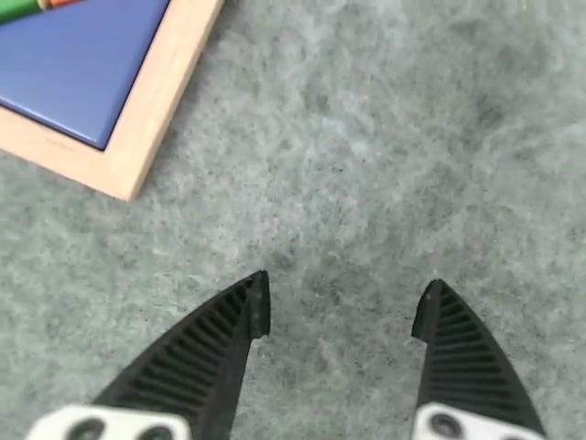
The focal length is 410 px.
Calculate the distance from the spot at column 200, row 42 to the spot at column 18, row 401.
a. 11.8 centimetres
b. 7.7 centimetres
c. 3.3 centimetres
d. 5.1 centimetres
a

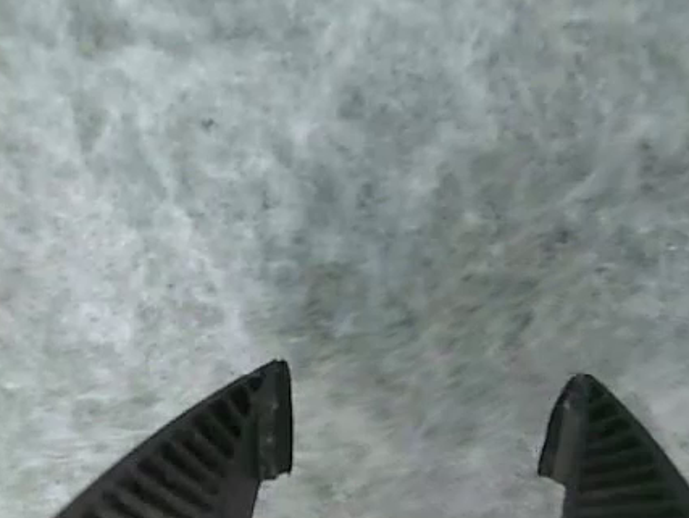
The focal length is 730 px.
Calculate the distance from the spot at column 315, row 492 to the spot at column 457, row 462.
a. 5.9 centimetres
b. 2.7 centimetres
c. 1.2 centimetres
d. 0.6 centimetres
b

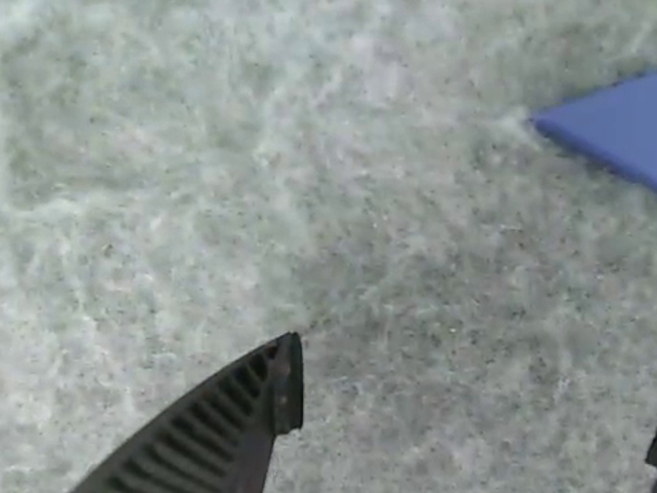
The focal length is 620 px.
Calculate the distance from the spot at column 605, row 415 to the spot at column 80, row 56.
a. 3.4 centimetres
b. 7.1 centimetres
c. 14.8 centimetres
d. 1.6 centimetres
c

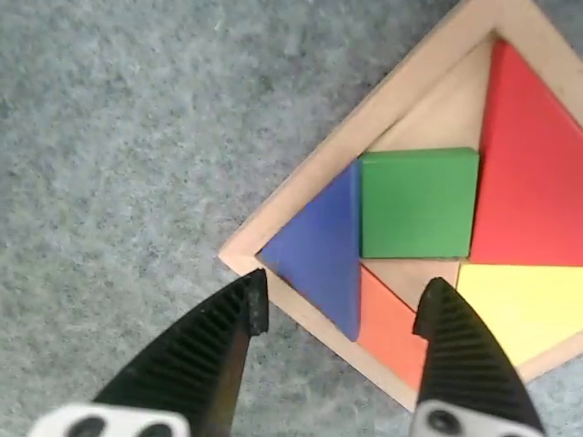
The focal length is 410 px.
Calculate the distance from the spot at column 322, row 167 to the spot at column 440, row 421.
a. 8.0 centimetres
b. 4.4 centimetres
a

